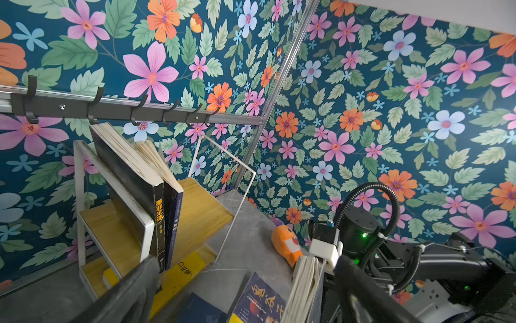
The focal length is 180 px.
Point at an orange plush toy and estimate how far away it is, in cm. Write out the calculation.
Location: (285, 242)
Opposite edges: (278, 253), (296, 236)
Size in pixels = sqrt((296 - 278)**2 + (253 - 236)**2) = 25 px
Real size ~ 9.7 cm
Depth = focal length * real size / size in pixels = 180 * 9.7 / 25 = 69.8 cm
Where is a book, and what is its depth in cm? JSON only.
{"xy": [260, 304], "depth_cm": 54.7}
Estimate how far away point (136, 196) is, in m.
0.24
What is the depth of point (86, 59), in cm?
31.9
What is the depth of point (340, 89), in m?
0.76
